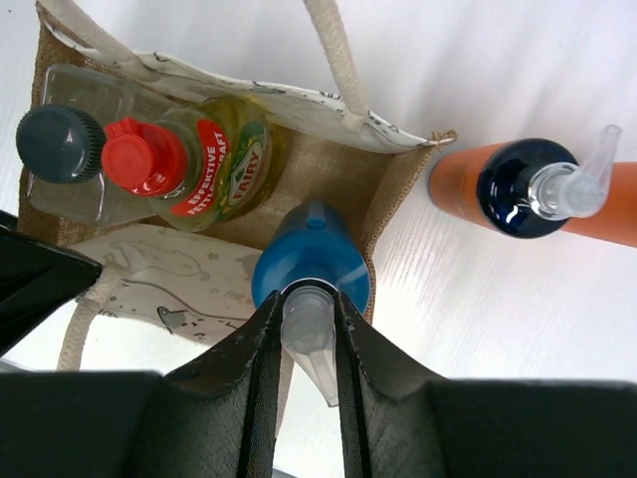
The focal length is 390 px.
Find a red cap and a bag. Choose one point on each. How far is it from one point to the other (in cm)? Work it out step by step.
Red cap: pixel (144, 156), depth ≈ 14.7 cm
Bag: pixel (352, 161), depth ≈ 34.0 cm
Gap in the image plane ≈ 10.3 cm
Depth gap = 34.0 - 14.7 = 19.3 cm
Distance = sqrt(gap in the image plane^2 + depth gap^2) = sqrt(10.3^2 + 19.3^2) = 21.9 cm
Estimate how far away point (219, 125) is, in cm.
19.5
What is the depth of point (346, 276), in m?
0.17
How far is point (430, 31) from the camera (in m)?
0.32
